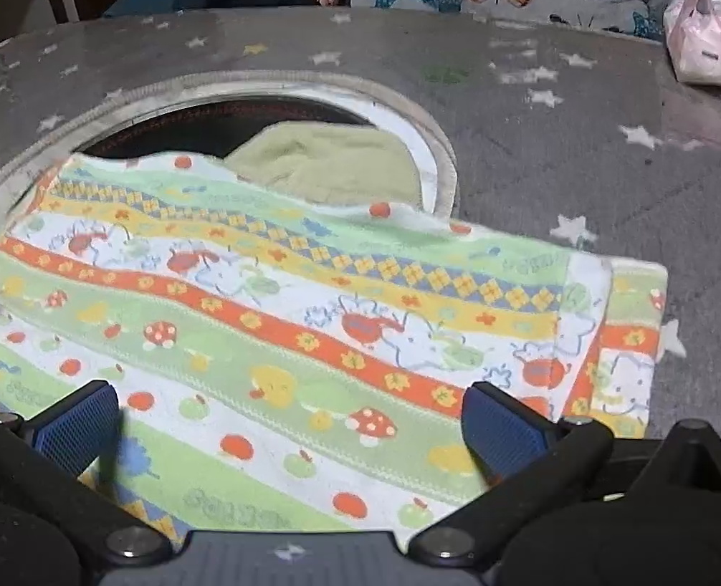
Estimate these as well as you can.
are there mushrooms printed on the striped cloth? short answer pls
Yes, red spotted ones
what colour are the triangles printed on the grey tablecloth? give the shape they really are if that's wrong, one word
Stars
I want the one farther from the camera, the point at (431, 289) or the point at (165, 501).
point at (431, 289)
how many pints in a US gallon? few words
8 pints
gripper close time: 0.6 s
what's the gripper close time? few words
0.6 s
Let me know the depth of the point at (3, 56). Measure in centimetres.
56.5
Which is at a greater distance from the camera, the point at (99, 534) or the pink plastic bag seen at (709, 38)?
pink plastic bag seen at (709, 38)
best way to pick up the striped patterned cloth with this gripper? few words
Pinch a fold or edge gently
